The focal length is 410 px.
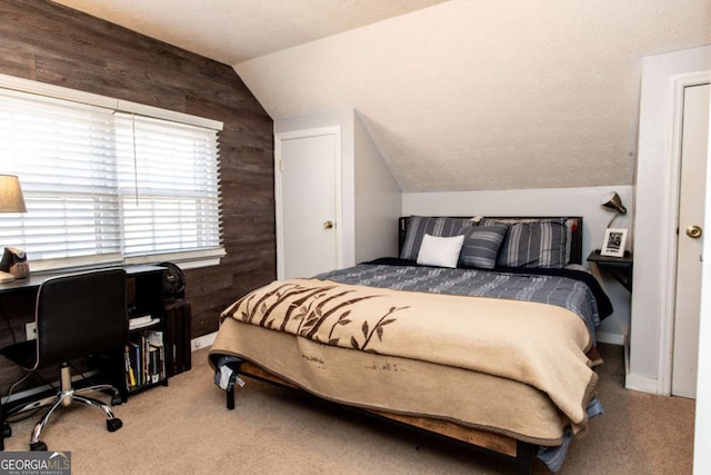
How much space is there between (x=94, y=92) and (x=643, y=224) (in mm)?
3544

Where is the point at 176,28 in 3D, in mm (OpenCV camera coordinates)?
(-1232, -1434, 2838)

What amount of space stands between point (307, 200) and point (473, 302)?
2.19m

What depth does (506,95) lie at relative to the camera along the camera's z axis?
2.95 metres

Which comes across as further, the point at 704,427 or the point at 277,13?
the point at 277,13

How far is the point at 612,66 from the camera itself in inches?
100

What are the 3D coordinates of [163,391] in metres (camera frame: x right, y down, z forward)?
(-1.22, 0.97, 2.62)

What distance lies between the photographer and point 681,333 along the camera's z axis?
2.41 meters

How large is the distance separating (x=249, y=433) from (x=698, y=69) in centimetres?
313

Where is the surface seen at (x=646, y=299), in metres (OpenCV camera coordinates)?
(1.77, 0.38, 2.51)

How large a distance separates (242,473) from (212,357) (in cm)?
74

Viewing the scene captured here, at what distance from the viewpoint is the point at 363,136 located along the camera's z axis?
12.1ft

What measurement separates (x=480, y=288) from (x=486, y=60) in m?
1.54

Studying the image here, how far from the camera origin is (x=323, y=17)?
2.70m

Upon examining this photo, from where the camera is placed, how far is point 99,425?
220 centimetres

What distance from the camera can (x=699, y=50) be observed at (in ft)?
7.55

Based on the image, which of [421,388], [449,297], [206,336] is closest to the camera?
[421,388]

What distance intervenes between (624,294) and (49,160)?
416 centimetres

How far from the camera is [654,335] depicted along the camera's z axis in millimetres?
2492

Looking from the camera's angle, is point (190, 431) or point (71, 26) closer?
point (190, 431)

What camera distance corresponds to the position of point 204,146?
11.1 feet

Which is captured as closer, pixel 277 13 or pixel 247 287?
pixel 277 13

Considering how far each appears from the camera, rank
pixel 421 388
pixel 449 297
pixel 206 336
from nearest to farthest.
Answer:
pixel 421 388, pixel 449 297, pixel 206 336
